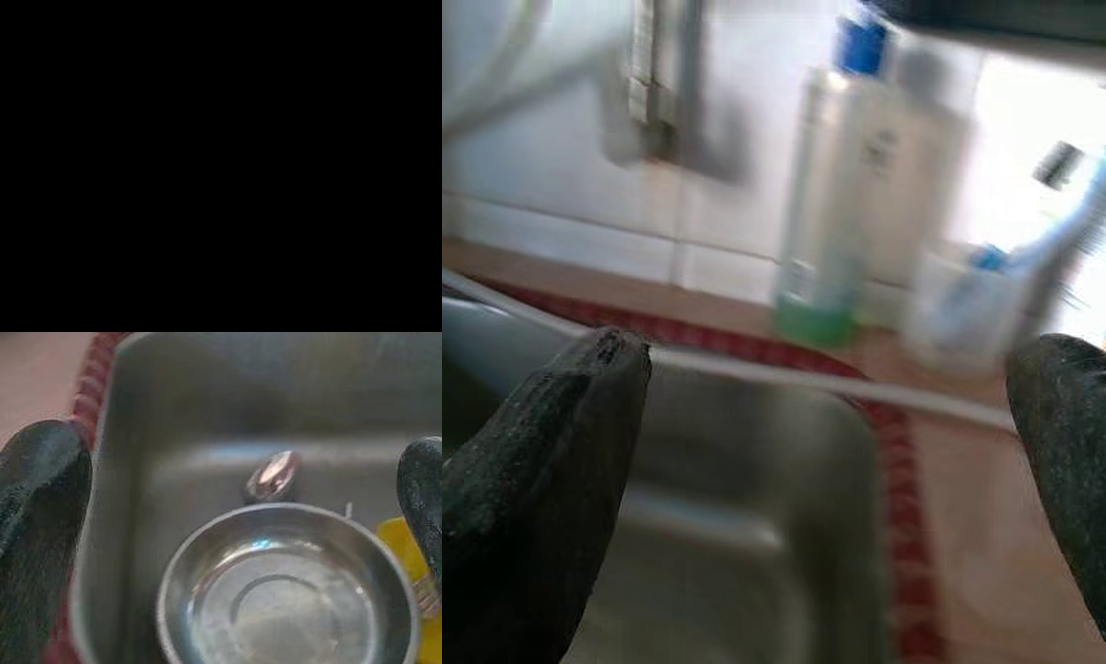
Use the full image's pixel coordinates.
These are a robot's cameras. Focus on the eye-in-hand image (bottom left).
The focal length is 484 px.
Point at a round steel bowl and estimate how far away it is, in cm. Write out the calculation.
Location: (279, 613)
Edge pixels: (156, 612), (416, 612)
Apparent span = 416 - 156 = 260 px
Actual span ≈ 16.6 cm
Depth = focal length * actual span / apparent span = 484 * 16.6 / 260 = 30.9 cm
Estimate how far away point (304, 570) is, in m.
0.367
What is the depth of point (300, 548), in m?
0.384
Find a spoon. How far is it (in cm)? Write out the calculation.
Location: (272, 475)
Edge pixels: (262, 467), (287, 492)
Apparent span = sqrt((287 - 262)^2 + (492 - 467)^2) = 35 px
Actual span ≈ 3.0 cm
Depth = focal length * actual span / apparent span = 484 * 3.0 / 35 = 41.5 cm
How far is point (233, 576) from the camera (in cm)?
36.2
